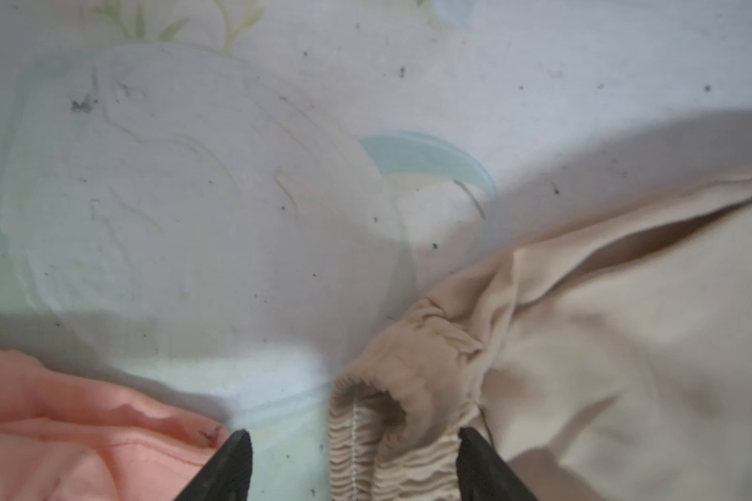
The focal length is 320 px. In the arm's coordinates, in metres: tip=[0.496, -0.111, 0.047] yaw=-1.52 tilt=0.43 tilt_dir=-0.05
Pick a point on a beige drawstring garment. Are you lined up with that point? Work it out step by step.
Beige drawstring garment: pixel (625, 340)
Going straight down, the gripper lands at: (352, 422)
Gap right in the picture ≈ 0.095 m
Gap up in the picture ≈ 0.027 m
Picture right, in the arm's axes = (cos(yaw), sin(yaw)) = (cos(-1.52), sin(-1.52)) = (0.051, -0.999)
Picture up, in the arm's axes = (-sin(yaw), cos(yaw)) = (0.999, 0.051)
Move = gap right × picture right + gap up × picture up = 0.095 × (0.051, -0.999) + 0.027 × (0.999, 0.051) = (0.032, -0.094) m
New position = tip + move = (0.496, -0.111) + (0.032, -0.094) = (0.528, -0.205) m
Length of the move = √(0.032² + (-0.094)²) = 0.099 m
Lined up (within 0.02 m)? 0.099 ≥ 0.02, so no
